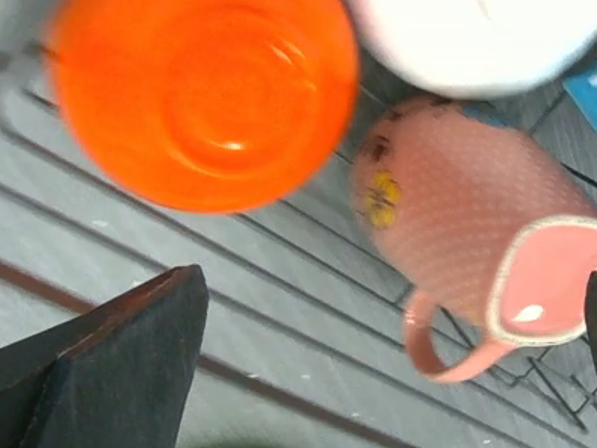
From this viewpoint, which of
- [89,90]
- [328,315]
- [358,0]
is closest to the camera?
[89,90]

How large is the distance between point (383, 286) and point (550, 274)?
146mm

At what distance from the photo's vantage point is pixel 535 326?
21.3 cm

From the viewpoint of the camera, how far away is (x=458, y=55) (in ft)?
0.760

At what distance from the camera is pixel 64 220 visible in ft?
0.971

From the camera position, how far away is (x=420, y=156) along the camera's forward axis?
0.784 feet

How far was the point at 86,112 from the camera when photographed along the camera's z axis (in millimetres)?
214

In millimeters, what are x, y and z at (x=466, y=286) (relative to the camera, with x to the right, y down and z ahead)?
(56, 21, 212)

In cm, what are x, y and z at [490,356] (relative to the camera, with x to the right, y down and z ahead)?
(7.3, 5.0, 23.9)

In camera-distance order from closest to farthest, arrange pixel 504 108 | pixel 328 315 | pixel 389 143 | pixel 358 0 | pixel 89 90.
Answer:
pixel 89 90, pixel 358 0, pixel 389 143, pixel 504 108, pixel 328 315

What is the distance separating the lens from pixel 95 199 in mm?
295

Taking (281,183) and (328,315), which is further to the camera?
(328,315)

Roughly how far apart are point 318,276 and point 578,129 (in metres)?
0.161

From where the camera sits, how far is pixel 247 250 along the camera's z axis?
0.321 metres

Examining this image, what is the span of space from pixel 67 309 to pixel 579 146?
0.270 m

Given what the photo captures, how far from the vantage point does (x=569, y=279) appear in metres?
0.209

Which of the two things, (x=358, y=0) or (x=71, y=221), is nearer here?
(x=358, y=0)

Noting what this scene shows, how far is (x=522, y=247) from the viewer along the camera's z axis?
200mm

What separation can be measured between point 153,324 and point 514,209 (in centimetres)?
12.5

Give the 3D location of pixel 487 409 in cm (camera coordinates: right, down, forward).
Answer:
(12.0, 11.8, 40.3)

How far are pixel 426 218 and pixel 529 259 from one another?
0.041 m

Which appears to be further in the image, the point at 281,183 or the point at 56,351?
the point at 281,183

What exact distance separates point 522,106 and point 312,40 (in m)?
0.154
